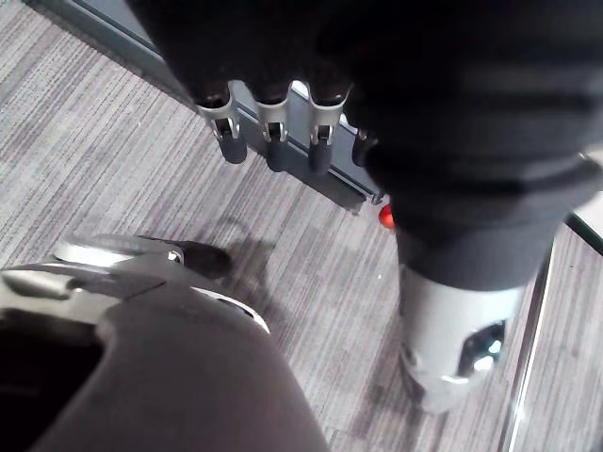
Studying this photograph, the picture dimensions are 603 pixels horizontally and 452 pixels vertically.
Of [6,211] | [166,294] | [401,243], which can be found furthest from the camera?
[6,211]

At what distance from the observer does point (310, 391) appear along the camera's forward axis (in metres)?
0.62

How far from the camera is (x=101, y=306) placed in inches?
6.48

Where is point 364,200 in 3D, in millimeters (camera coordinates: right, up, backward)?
(112, 71, -586)

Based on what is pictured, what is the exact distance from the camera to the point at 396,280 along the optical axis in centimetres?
69.7

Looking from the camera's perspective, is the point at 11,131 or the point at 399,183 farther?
the point at 11,131

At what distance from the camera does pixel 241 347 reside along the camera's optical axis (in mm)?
160

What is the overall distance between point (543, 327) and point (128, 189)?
1.10 m

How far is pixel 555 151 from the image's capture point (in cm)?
5.7

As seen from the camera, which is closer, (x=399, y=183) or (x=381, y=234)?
(x=399, y=183)

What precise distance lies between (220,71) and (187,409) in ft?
0.39

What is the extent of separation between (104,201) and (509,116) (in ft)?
2.05

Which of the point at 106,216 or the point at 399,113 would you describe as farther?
the point at 106,216

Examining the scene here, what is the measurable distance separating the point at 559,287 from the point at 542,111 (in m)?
1.07

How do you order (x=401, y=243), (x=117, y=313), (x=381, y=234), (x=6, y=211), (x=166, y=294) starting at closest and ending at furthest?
1. (x=401, y=243)
2. (x=117, y=313)
3. (x=166, y=294)
4. (x=6, y=211)
5. (x=381, y=234)

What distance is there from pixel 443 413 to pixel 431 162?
85.5 cm

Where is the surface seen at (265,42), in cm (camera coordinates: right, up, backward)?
(-1.1, 4.7, -7.0)

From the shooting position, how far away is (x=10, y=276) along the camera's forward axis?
0.18 meters

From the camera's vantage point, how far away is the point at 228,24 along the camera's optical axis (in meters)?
0.07

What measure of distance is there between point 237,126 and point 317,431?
0.17m

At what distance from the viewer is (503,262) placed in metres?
0.07

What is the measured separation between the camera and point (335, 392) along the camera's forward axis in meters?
0.64

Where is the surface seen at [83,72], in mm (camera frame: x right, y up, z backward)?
(-412, 294, -516)
